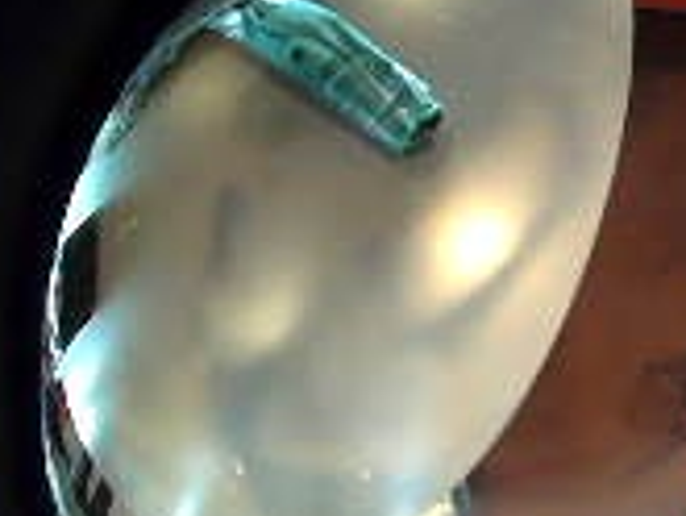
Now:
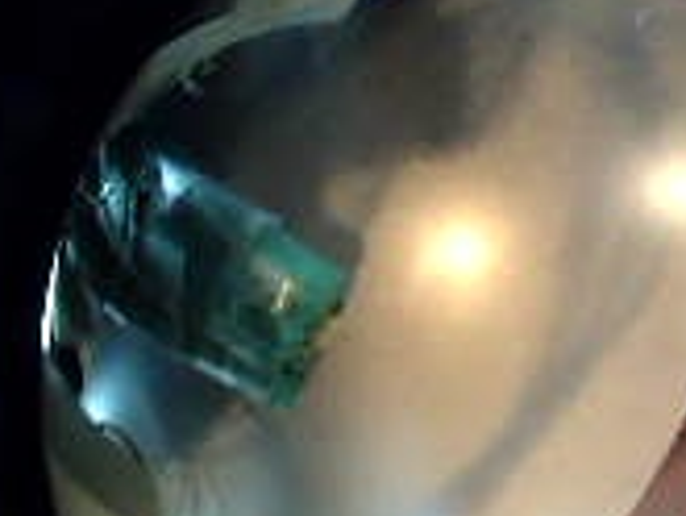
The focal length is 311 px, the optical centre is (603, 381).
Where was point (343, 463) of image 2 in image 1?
[409, 198]
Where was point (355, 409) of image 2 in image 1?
[426, 170]
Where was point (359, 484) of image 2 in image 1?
[411, 212]
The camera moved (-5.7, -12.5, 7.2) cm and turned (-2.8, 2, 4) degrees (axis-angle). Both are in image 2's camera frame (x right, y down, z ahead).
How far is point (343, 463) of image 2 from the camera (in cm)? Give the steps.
In image 1: (409, 198)
Lens distortion: too large to triangulate
Estimated depth ≈ 6.3 cm
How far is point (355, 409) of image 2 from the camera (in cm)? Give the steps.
In image 1: (426, 170)
Lens distortion: too large to triangulate
Estimated depth ≈ 5.8 cm
